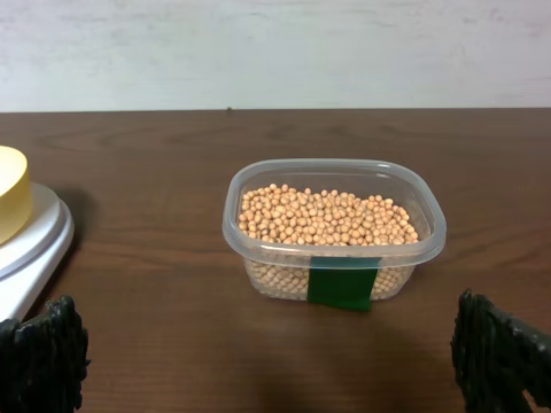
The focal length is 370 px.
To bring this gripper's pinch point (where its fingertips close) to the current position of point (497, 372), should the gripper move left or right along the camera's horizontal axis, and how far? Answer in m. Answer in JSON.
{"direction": "right", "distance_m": 0.052}

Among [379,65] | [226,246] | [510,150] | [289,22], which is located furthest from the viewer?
[379,65]

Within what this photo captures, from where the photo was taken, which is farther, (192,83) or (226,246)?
(192,83)

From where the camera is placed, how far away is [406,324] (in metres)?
0.283

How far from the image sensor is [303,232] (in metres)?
0.286

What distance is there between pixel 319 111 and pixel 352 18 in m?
0.139

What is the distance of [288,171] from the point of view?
0.330 meters

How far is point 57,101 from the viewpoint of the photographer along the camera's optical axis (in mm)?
586

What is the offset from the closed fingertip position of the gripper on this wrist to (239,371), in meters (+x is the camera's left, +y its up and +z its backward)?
(0.021, -0.078, -0.159)

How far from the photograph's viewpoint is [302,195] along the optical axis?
0.326 m

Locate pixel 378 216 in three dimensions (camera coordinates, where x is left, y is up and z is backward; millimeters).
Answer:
(-85, -8, -312)

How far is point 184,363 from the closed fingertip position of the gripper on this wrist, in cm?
19.1

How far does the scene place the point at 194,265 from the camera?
333mm

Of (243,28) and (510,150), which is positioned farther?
(243,28)

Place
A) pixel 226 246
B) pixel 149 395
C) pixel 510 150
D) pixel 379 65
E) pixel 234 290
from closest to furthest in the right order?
pixel 149 395, pixel 234 290, pixel 226 246, pixel 510 150, pixel 379 65

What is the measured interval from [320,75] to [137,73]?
28.2 cm

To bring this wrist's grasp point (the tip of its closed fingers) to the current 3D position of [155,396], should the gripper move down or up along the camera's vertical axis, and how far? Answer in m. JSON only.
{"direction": "down", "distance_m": 0.090}

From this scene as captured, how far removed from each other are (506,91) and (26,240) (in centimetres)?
67.5

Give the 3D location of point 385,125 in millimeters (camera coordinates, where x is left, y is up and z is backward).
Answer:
(-160, 119, -552)

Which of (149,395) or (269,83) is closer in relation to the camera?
(149,395)

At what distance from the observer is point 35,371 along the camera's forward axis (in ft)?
0.238

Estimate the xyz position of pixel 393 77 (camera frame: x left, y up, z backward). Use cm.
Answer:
(-18.0, 19.9, -57.7)

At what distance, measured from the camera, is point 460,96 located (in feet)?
1.960

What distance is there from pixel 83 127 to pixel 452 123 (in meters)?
0.560

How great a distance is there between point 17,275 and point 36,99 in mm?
415

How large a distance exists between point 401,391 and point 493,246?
0.590 ft

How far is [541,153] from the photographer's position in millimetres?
481
